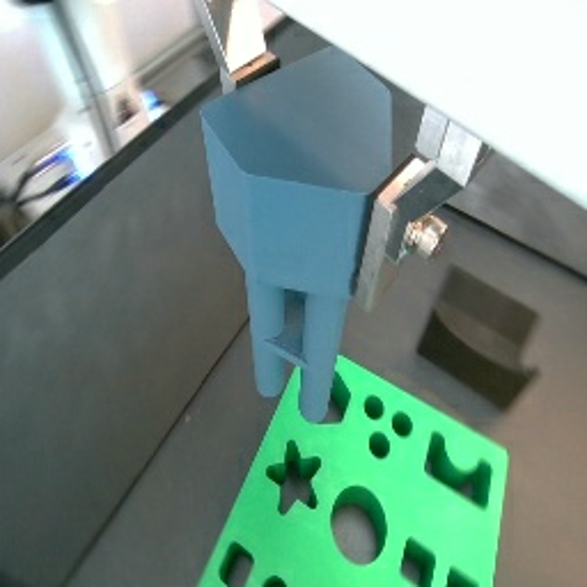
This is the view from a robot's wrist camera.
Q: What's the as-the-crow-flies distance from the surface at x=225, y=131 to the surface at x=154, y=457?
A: 370 mm
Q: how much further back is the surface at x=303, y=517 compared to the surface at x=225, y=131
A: 209 mm
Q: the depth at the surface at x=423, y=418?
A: 383 mm
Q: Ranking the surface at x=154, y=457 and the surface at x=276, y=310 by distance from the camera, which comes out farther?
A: The surface at x=154, y=457
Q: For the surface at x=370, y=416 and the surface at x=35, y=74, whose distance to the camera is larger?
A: The surface at x=35, y=74
